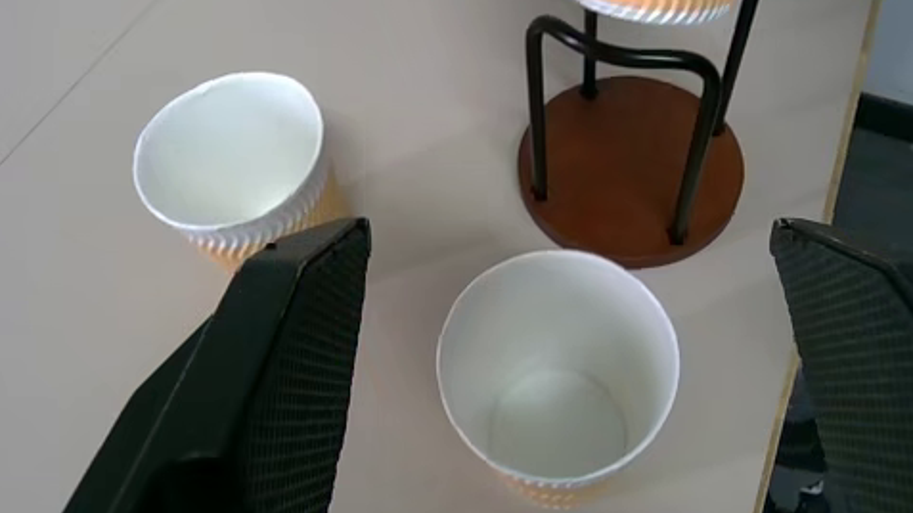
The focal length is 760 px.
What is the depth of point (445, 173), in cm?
37.5
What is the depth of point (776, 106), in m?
0.38
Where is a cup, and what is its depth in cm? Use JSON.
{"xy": [230, 161], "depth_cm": 32.2}
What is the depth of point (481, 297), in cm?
26.0
